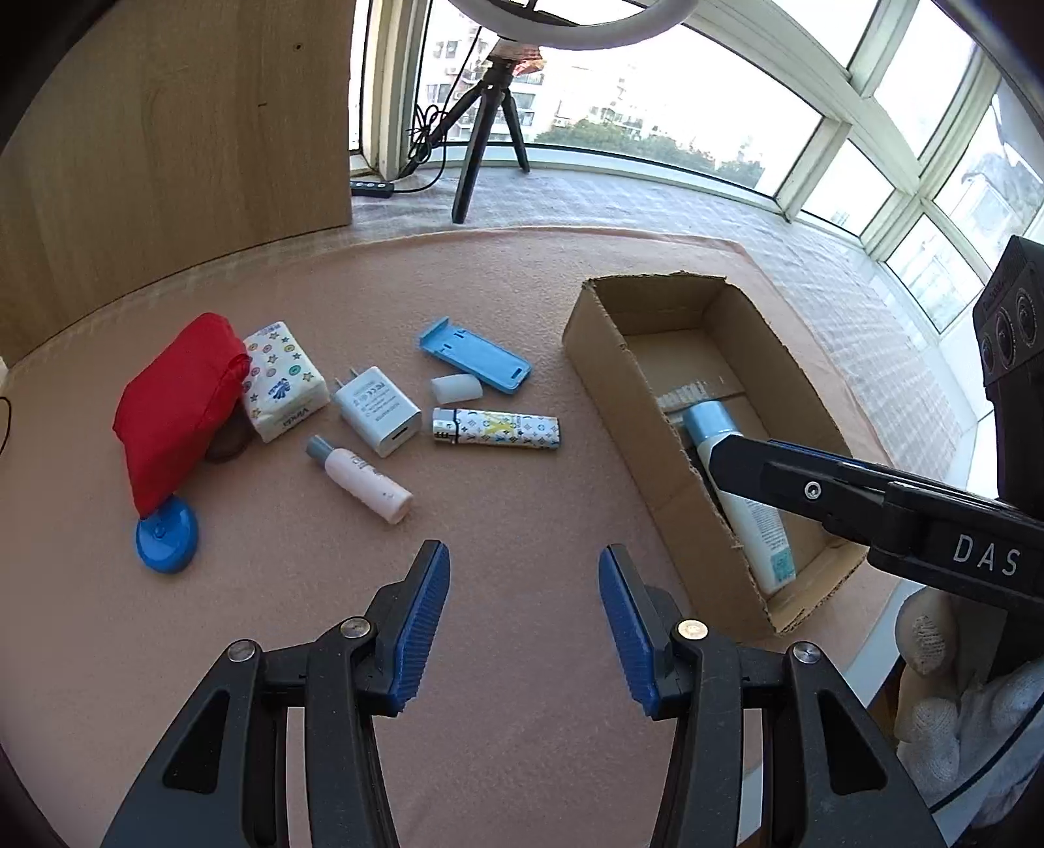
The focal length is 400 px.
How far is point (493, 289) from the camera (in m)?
0.327
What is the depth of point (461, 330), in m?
0.290
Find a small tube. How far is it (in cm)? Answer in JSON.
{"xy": [342, 466], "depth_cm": 21.0}
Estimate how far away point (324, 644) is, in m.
0.070
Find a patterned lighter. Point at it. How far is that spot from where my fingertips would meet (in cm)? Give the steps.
Where the fingertips would meet: at (524, 550), depth ≈ 13.1 cm
Patterned lighter: at (451, 425), depth ≈ 24.5 cm
Forward = object depth − fingertip depth = 24.5 − 13.1 = 11.4 cm
Right of the fingertips ≈ -4.5 cm
Down from the fingertips ≈ -4.7 cm
Distance = √(forward² + right² + down²) = √(11.4² + (-4.5)² + (-4.7)²) = 13.1 cm
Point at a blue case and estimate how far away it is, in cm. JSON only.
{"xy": [455, 346], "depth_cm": 27.8}
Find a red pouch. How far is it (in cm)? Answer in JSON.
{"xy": [179, 408], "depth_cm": 16.9}
